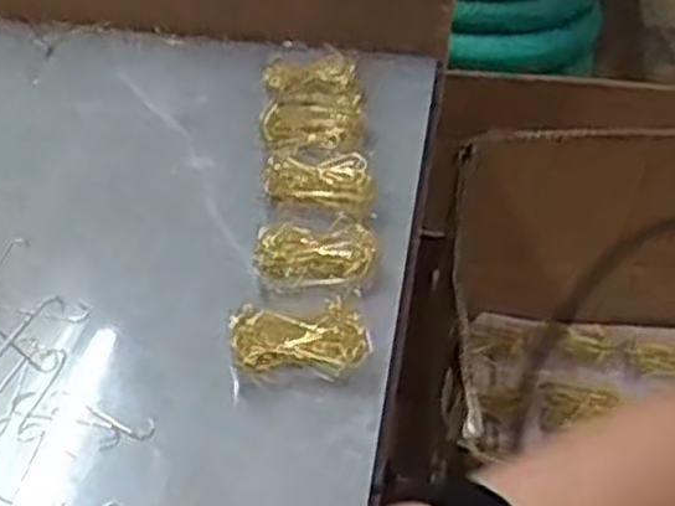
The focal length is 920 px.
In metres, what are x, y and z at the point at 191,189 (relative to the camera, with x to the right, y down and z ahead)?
(-0.103, -0.045, 0.651)

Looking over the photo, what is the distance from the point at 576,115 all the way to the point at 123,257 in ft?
3.617

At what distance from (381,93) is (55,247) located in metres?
0.288

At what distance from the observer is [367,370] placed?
1.625 feet

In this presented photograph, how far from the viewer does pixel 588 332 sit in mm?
925

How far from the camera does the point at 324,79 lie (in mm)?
720

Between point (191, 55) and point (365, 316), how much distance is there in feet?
1.183

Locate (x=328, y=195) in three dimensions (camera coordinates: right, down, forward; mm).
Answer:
(-6, -38, 614)

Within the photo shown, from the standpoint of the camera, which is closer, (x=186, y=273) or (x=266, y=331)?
(x=266, y=331)

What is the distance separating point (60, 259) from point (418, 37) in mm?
430

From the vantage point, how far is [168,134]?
70.7 cm

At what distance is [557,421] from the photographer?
0.853m

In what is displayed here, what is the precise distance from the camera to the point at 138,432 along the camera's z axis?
1.579ft

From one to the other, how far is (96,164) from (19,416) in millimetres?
248

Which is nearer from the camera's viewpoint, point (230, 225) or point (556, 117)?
point (230, 225)

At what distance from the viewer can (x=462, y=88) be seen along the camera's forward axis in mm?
1326

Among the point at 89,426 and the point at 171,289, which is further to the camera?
the point at 171,289

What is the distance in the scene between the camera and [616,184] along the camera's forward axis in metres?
0.862

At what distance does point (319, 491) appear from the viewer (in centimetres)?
45.4

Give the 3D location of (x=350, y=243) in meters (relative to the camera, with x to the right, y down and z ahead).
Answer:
(0.008, -0.006, 0.566)

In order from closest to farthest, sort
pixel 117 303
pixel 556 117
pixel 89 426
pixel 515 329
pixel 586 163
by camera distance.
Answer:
1. pixel 89 426
2. pixel 117 303
3. pixel 586 163
4. pixel 515 329
5. pixel 556 117

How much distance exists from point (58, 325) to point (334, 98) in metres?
0.282

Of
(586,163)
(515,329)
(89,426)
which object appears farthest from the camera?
(515,329)
